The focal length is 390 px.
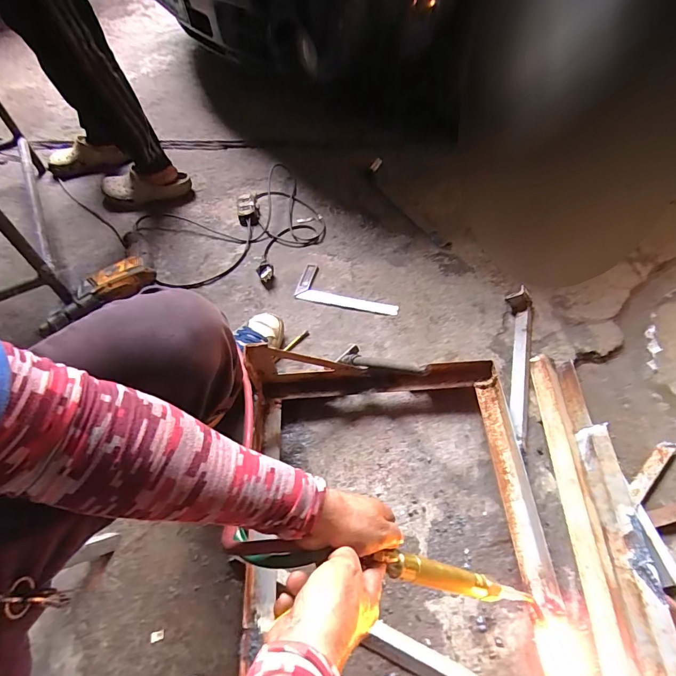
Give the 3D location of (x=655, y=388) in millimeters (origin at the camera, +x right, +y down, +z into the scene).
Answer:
(679, 108, 834)

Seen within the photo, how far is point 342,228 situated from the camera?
1086mm

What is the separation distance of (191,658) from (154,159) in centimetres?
119.3

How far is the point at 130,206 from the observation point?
4.001 feet

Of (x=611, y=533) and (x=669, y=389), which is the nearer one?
(x=611, y=533)

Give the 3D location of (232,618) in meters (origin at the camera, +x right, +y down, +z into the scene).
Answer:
(-0.158, 0.421, 0.584)

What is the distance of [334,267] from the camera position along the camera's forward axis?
3.344ft

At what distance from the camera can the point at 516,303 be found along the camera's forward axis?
90.0 cm

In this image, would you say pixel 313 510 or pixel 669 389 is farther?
pixel 669 389

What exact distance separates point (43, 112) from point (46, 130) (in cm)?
33.3

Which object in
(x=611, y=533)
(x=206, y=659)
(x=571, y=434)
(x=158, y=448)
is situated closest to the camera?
(x=158, y=448)

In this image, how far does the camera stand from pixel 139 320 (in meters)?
0.317

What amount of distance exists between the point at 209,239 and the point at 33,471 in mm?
957

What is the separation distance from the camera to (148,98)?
1.691 metres

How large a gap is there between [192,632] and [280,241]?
863 mm

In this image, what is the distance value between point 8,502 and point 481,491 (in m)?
0.662

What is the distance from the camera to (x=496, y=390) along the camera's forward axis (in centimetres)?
74.1

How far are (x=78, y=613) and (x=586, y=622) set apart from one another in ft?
2.517

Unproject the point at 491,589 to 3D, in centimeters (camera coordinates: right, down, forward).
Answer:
(19.6, 32.1, 49.8)

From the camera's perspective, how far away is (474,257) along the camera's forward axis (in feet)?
3.402

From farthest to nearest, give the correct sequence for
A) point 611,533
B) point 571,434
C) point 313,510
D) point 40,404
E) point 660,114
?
point 660,114 > point 571,434 > point 611,533 > point 313,510 > point 40,404

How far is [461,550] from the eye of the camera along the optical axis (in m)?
0.641
